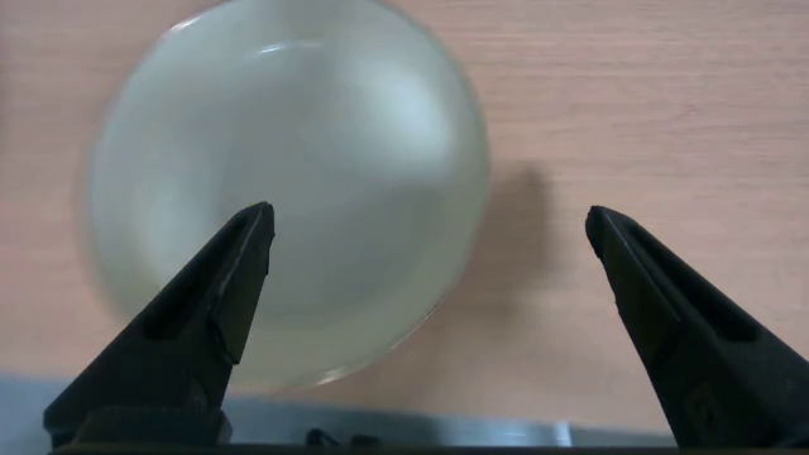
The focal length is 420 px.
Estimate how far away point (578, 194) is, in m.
0.178
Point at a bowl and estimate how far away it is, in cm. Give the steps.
Position in the image: (296, 105)
Edge pixels: (125, 84), (456, 278)
Size in the image = sqrt((456 - 125)**2 + (278 - 84)**2) = 384 px
Physical size ~ 16.2 cm
Depth = focal length * physical size / size in the image = 420 * 16.2 / 384 = 17.7 cm
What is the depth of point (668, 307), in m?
0.082
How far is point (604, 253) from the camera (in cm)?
11.4
